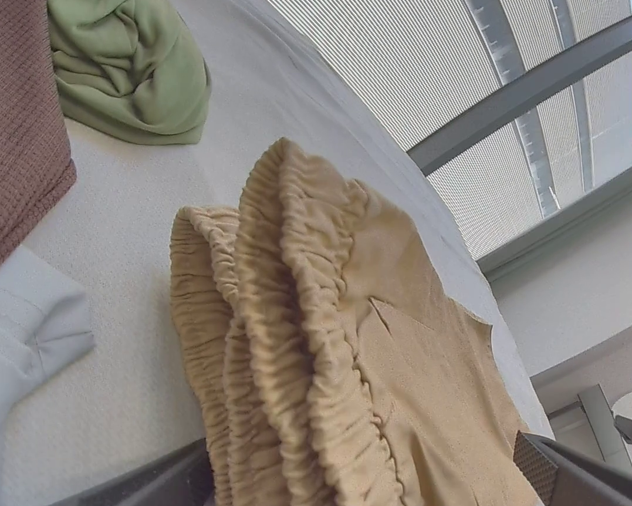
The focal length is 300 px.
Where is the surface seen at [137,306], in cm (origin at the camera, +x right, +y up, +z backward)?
(-5.8, -1.6, -9.2)

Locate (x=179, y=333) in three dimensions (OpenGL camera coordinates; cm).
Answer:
(-4.5, -2.5, -9.5)

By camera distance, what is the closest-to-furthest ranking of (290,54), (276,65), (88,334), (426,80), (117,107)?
(88,334) → (117,107) → (276,65) → (290,54) → (426,80)

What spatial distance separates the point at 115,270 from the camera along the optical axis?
92 mm

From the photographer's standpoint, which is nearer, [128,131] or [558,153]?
[128,131]

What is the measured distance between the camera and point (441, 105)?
128.8cm

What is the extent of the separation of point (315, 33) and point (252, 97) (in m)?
0.992

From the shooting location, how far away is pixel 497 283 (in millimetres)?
1916

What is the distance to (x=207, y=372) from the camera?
8.7cm

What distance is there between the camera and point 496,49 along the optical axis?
1072 millimetres

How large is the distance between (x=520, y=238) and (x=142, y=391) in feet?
7.163

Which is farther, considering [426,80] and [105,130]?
[426,80]

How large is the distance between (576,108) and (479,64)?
2.092 ft

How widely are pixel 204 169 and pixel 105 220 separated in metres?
0.067

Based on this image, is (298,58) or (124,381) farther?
(298,58)

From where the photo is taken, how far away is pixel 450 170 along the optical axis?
56.85 inches

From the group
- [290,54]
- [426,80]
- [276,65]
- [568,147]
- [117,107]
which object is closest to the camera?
[117,107]

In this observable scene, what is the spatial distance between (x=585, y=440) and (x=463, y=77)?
8.579 feet

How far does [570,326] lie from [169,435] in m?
2.196

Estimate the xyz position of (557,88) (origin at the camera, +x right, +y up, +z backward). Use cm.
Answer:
(106.7, 80.6, -105.7)

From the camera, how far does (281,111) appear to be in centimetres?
28.3

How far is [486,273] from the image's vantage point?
190.3 cm

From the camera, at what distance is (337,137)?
0.399 m
